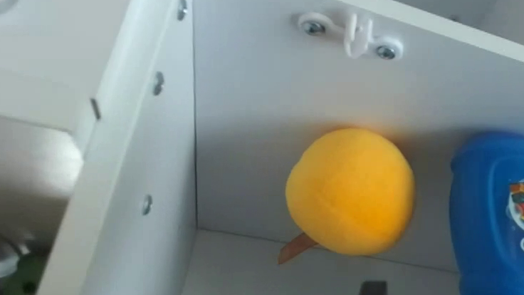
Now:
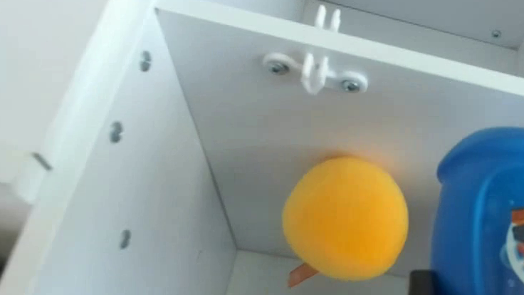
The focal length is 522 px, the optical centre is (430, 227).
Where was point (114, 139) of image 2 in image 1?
[156, 91]
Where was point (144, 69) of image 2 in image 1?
[180, 18]
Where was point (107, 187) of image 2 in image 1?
[144, 145]
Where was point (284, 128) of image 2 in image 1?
[296, 95]
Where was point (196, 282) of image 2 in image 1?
[173, 261]
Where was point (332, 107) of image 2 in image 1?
[357, 75]
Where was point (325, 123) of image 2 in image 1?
[343, 91]
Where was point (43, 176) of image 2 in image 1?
[93, 126]
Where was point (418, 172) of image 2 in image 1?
[424, 147]
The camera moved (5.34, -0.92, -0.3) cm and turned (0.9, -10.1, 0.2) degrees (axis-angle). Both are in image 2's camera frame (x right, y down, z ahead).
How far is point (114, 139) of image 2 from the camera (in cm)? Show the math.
Match in image 1: (156, 91)
Lens distortion: small
Corrected for the turn = (156, 91) rotated by (-0.9, 10.1, -0.2) degrees = (265, 110)
Disparity in x = 265 - 114 = 151 px
Pixels from centre = 265 - 430 = -165 px
Depth = (focal length * move right - pixels from centre * move ahead) / disparity = (522 * 5.34 - (-165) * (-0.3)) / 151 = (2787.48 - 49.5) / 151 = 2737.98 / 151 = 18.1 cm
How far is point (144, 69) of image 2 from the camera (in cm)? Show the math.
Match in image 1: (180, 18)
Lens distortion: small
Corrected for the turn = (180, 18) rotated by (-0.9, 10.1, -0.2) degrees = (286, 41)
Disparity in x = 286 - 144 = 142 px
Pixels from centre = 286 - 430 = -144 px
Depth = (focal length * move right - pixels from centre * move ahead) / disparity = (522 * 5.34 - (-144) * (-0.3)) / 142 = (2787.48 - 43.2) / 142 = 2744.28 / 142 = 19.3 cm
